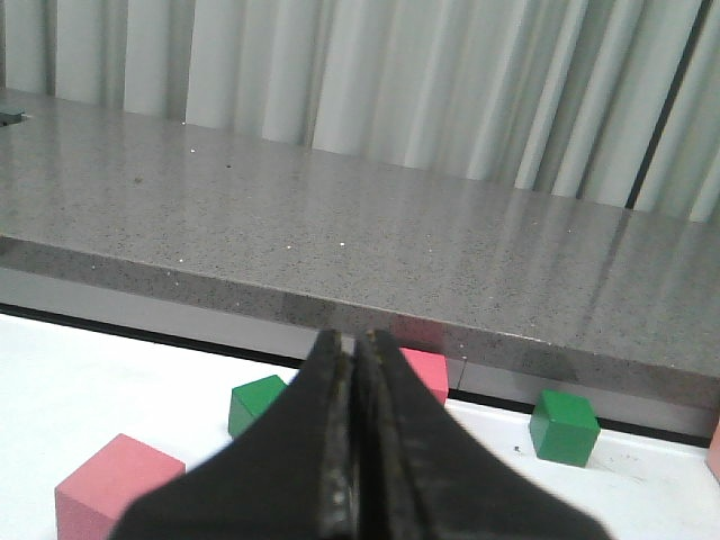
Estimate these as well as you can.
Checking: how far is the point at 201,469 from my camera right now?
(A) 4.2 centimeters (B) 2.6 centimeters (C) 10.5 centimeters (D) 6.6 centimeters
(D)

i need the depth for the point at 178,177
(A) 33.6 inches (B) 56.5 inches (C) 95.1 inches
(A)

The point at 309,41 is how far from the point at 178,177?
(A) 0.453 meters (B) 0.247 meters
(A)

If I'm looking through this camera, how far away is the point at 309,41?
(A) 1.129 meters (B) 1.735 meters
(A)

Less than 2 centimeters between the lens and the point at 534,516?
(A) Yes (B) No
(B)

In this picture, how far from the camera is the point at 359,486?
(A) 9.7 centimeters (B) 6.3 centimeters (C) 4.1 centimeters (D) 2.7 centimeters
(A)

